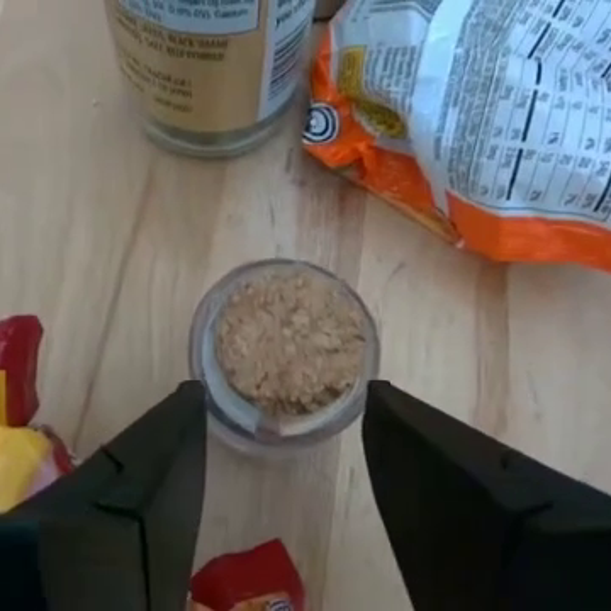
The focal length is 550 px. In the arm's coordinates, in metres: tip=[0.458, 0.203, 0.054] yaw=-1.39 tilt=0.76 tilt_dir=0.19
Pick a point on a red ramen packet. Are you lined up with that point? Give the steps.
Red ramen packet: pixel (248, 579)
Going straight down, the gripper lands at: (283, 404)
Offset right in the picture ≈ -0.006 m
Offset up in the picture ≈ -0.034 m
Picture right, in the arm's axes = (cos(yaw), sin(yaw)) = (cos(-1.39), sin(-1.39)) = (0.180, -0.984)
Picture up, in the arm's axes = (-sin(yaw), cos(yaw)) = (0.984, 0.180)
Move = offset right * picture right + offset up * picture up = -0.006 * (0.180, -0.984) + (-0.034) * (0.984, 0.180) = (-0.035, 0.000) m
Goal = tip + move = (0.458, 0.203) + (-0.035, 0.000) = (0.423, 0.203) m
Length of the move = sqrt((-0.035)^2 + 0.000^2) = 0.035 m
Lined up (within 0.02 m)? 0.035 >= 0.02, so no
